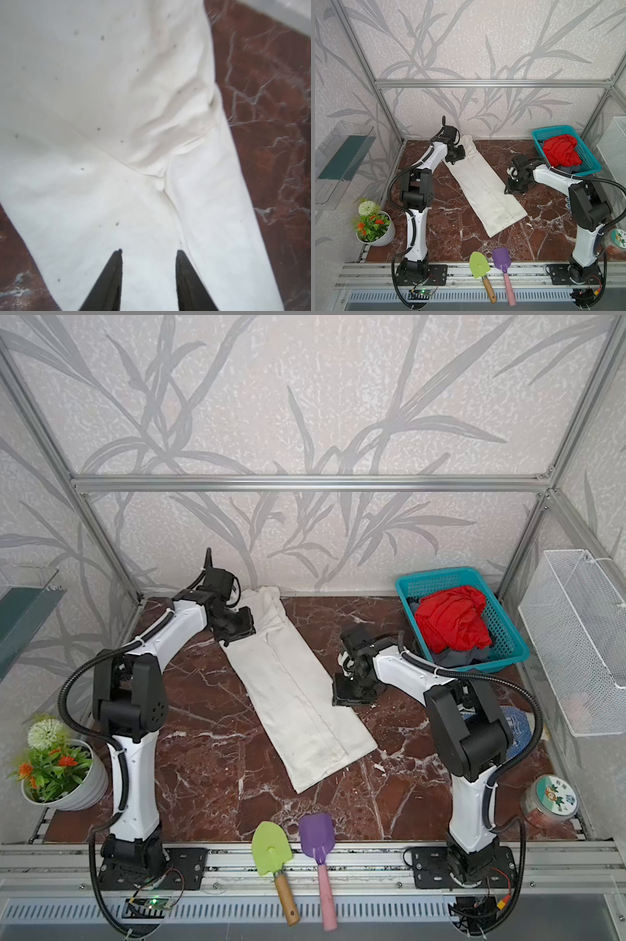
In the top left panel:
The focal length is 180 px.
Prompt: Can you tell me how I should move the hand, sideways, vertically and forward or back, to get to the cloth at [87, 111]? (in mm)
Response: left by 51, up by 53 and forward by 95

